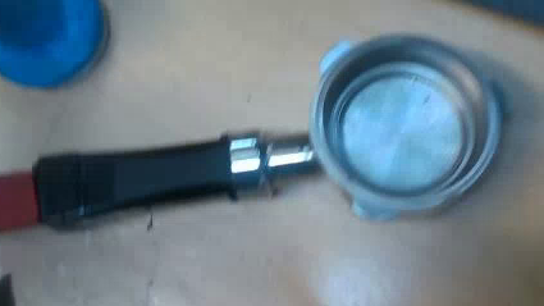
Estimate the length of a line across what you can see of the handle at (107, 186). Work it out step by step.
True span ≈ 6.8 cm
Endpoints: (37, 194), (230, 173)
Span in pixels = √((230 - 37)² + (194 - 173)²) = 194 px
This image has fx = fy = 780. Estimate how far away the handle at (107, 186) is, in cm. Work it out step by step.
Depth = focal length × true span / span in pixels = 780 × 6.8 / 194 = 27.3 cm
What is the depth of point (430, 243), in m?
0.277
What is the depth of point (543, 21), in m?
0.262
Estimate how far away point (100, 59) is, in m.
0.313
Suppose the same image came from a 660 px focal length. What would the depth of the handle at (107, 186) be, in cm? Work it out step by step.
Depth = focal length × true span / span in pixels = 660 × 6.8 / 194 = 23.1 cm
